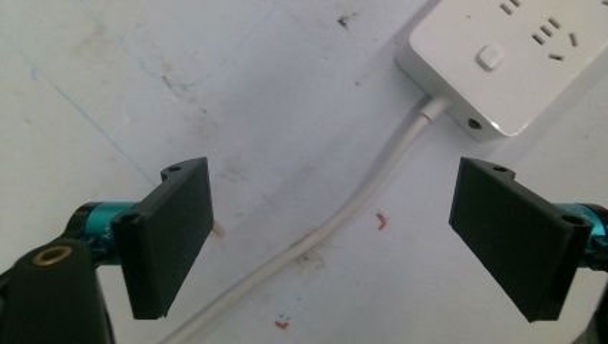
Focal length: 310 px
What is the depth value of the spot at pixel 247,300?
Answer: ~21.0 cm.
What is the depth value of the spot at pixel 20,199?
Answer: ~21.5 cm.
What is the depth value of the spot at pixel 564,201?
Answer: ~20.3 cm.
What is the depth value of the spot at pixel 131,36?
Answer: ~21.3 cm.
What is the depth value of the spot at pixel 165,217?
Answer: ~7.7 cm.
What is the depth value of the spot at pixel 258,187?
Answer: ~21.0 cm.
